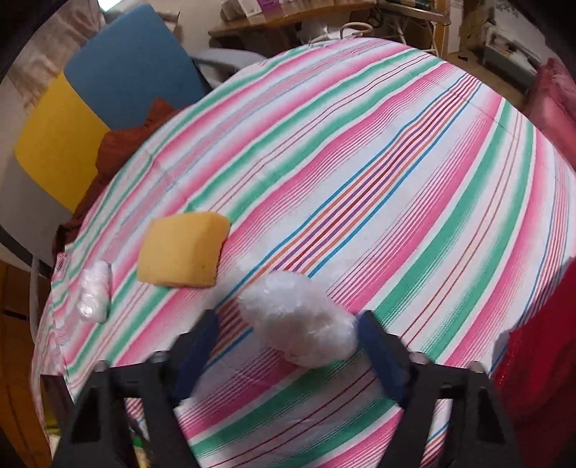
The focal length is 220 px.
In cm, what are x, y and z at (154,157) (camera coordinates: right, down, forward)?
(-18.0, -12.8, 24.3)

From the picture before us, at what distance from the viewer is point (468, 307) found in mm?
107

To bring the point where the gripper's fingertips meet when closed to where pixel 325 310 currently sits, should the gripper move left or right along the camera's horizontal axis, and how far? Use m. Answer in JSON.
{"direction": "right", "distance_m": 0.019}

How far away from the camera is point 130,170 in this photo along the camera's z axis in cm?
25.3

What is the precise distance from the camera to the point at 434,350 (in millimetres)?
107

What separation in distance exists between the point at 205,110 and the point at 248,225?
20.3 cm

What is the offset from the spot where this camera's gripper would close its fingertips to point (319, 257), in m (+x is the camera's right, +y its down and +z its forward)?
(0.021, -0.033, 0.020)

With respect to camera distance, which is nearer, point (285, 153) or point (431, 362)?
point (431, 362)

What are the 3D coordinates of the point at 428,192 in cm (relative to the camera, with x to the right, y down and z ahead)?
(10.8, -4.5, 14.1)

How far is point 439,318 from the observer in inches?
4.43

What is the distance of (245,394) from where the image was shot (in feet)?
0.427

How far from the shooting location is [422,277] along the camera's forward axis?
125 millimetres

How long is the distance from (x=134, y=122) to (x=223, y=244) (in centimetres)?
75.0

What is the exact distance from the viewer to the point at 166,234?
15.3 cm

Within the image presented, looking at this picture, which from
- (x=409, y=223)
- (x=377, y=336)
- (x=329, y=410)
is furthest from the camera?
(x=409, y=223)

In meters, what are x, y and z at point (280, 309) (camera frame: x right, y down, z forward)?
(-0.003, 0.030, 0.113)

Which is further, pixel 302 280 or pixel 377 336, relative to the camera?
pixel 302 280

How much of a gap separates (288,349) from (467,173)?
19.8 centimetres

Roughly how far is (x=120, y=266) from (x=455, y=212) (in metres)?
0.334

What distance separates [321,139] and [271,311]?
154 mm

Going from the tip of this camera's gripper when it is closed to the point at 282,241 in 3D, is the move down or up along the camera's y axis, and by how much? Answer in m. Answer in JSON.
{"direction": "up", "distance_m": 0.044}

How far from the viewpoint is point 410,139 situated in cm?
15.8

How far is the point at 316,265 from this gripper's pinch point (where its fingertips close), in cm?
3.8

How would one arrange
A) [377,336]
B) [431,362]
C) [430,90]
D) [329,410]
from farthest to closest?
[430,90] > [329,410] > [377,336] > [431,362]

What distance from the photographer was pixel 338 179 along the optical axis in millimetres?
164

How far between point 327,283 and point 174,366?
4.08 inches

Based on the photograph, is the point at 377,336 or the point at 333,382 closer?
the point at 377,336
